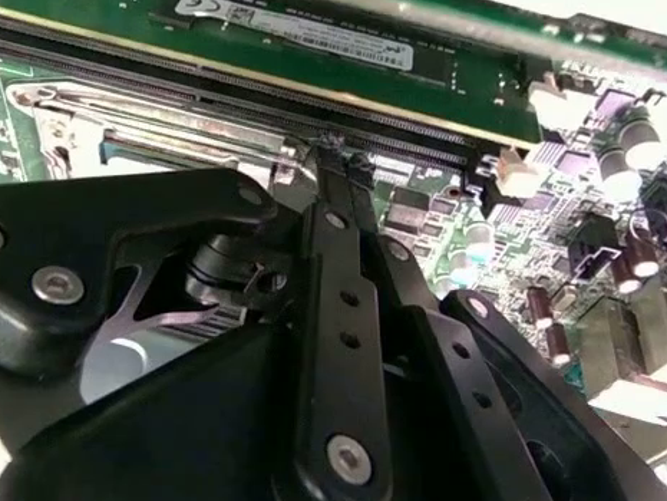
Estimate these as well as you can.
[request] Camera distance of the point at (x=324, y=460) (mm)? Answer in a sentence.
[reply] From the lens, the point at (x=324, y=460) is about 62 millimetres away.
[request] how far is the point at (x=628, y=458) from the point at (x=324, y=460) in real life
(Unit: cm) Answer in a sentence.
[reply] The distance of the point at (x=324, y=460) from the point at (x=628, y=458) is about 6.0 centimetres.
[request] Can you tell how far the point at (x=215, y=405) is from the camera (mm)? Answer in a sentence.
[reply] The point at (x=215, y=405) is at a depth of 71 millimetres.
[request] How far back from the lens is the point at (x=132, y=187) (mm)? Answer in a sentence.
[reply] The point at (x=132, y=187) lies at roughly 96 millimetres from the camera.
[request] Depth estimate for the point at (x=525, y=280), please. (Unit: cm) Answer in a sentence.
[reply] The point at (x=525, y=280) sits 18.5 centimetres from the camera.
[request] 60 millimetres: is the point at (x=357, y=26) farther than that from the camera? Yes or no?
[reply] yes
